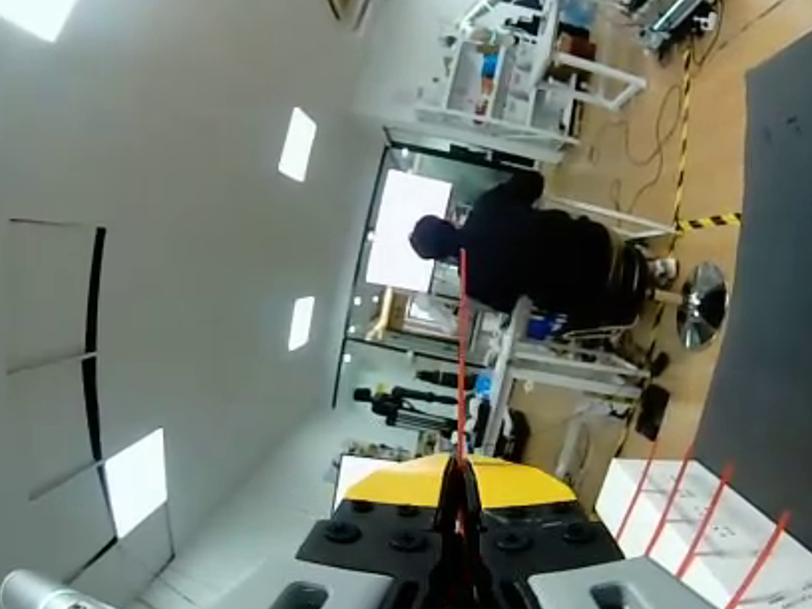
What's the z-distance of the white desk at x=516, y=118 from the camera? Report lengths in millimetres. I'd estimate 4291 millimeters.
